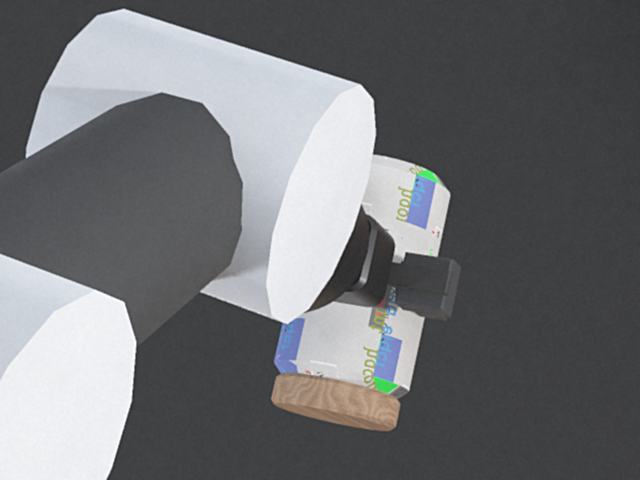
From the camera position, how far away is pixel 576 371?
2.29 m

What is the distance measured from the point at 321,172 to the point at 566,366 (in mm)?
1717

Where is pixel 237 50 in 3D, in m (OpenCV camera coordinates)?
(-0.030, -0.070, 0.641)

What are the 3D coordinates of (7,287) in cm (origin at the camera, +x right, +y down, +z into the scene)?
(-7.8, 1.2, 43.6)

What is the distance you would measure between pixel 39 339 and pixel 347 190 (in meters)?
0.25

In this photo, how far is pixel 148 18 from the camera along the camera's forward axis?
65.7 centimetres

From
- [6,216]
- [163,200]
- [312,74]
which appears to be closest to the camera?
[6,216]

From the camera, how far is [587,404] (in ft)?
7.39

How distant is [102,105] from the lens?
2.029 ft

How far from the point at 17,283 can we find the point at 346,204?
24.1cm

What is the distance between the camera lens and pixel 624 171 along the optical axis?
8.510 ft

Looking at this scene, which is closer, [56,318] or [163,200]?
[56,318]

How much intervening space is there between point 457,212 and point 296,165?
6.332 ft

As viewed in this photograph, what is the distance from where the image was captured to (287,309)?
25.16 inches

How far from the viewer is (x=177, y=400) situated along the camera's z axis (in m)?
2.23

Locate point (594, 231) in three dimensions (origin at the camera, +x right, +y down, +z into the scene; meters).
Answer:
(0.393, -0.012, 2.495)

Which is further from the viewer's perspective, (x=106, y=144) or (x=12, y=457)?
(x=106, y=144)

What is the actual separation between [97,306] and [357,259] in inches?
11.77

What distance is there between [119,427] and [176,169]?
0.11m

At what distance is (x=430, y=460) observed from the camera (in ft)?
7.14

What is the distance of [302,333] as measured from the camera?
82.7 centimetres

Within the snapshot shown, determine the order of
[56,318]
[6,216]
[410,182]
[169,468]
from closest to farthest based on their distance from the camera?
1. [56,318]
2. [6,216]
3. [410,182]
4. [169,468]

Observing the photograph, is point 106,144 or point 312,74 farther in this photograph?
point 312,74
